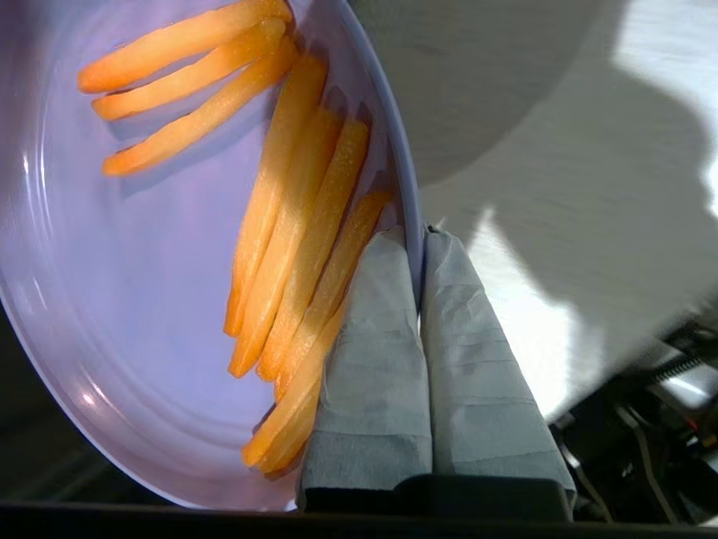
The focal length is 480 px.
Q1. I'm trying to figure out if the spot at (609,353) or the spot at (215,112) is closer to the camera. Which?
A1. The spot at (215,112) is closer.

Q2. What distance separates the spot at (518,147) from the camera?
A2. Its depth is about 0.223 meters.

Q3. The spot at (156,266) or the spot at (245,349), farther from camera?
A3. The spot at (156,266), it's more distant.

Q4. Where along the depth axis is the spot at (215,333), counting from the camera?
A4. The depth is 0.189 meters.

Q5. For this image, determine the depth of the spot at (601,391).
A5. The spot at (601,391) sits about 0.238 meters away.

